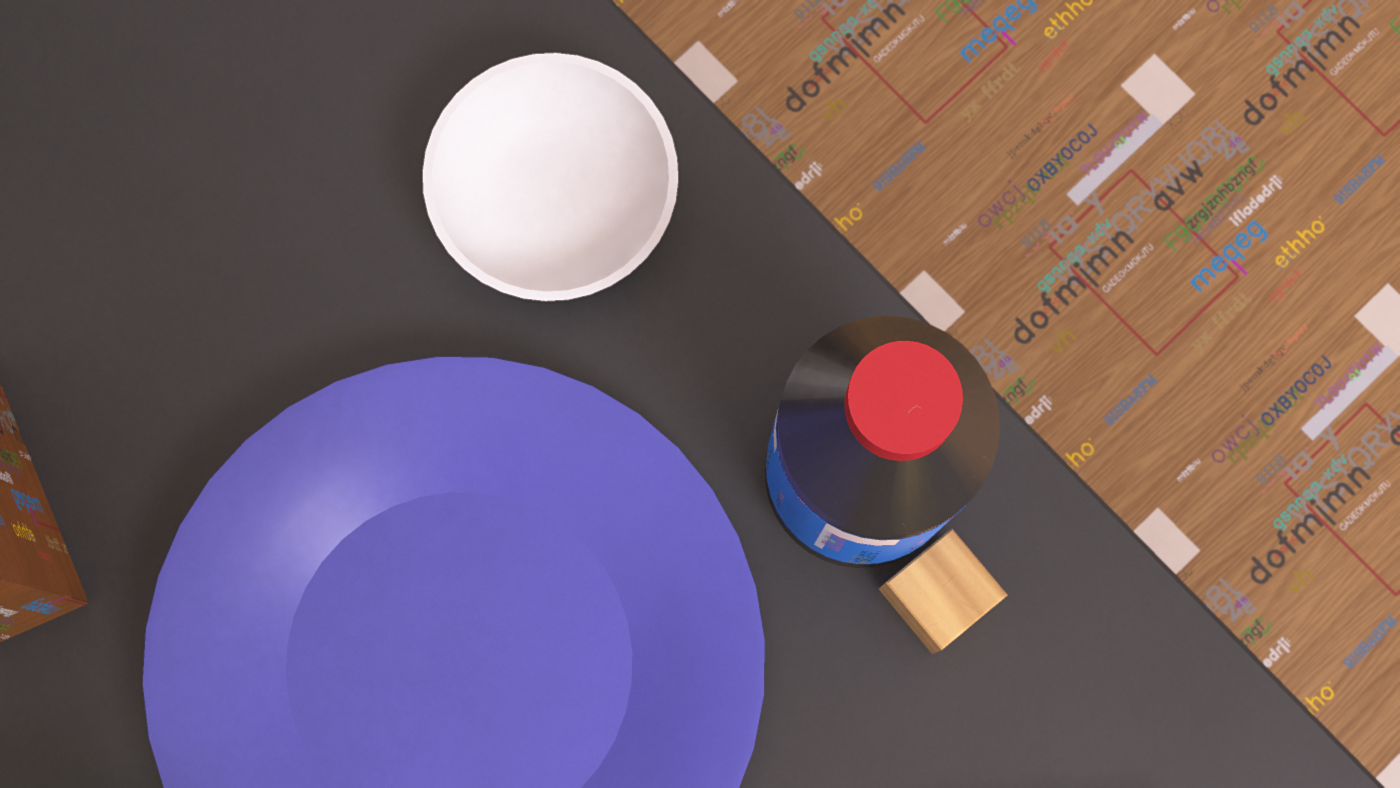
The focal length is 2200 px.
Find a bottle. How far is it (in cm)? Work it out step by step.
Location: (879, 440)
Endpoints: (801, 358), (949, 519)
Size in the image = sqrt((949 - 801)^2 + (519 - 358)^2) = 219 px
True size: about 6.1 cm
Distance = focal length * true size / size in the image = 2200 * 6.1 / 219 = 61.3 cm
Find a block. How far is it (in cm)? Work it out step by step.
Location: (942, 592)
Endpoints: (906, 622), (979, 561)
Size in the image = sqrt((979 - 906)^2 + (622 - 561)^2) = 95 px
True size: about 3.0 cm
Distance = focal length * true size / size in the image = 2200 * 3.0 / 95 = 69.5 cm
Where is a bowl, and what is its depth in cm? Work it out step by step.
Location: (550, 176)
Endpoints: (461, 265), (639, 88)
Size in the image = sqrt((639 - 461)^2 + (265 - 88)^2) = 251 px
True size: about 8.2 cm
Distance = focal length * true size / size in the image = 2200 * 8.2 / 251 = 71.9 cm
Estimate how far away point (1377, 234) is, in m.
1.632
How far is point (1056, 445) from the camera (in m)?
1.604
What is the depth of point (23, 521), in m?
0.676
